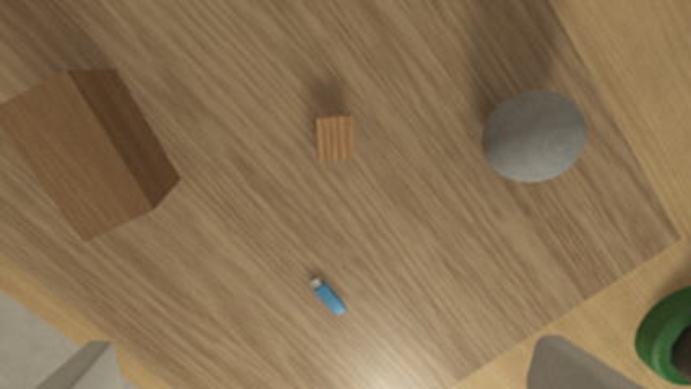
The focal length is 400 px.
How big is the sideways gap from the hand to the ball located at column 534, row 135, and which way? Roughly is fine.
right: 5 in
How big is the sideways gap from the hand to the block located at column 90, row 148, and which way? Roughly is fine.
left: 4 in
How big is the sideways gap from the hand to the surface at column 510, row 255, and which way? Roughly is fine.
right: 6 in
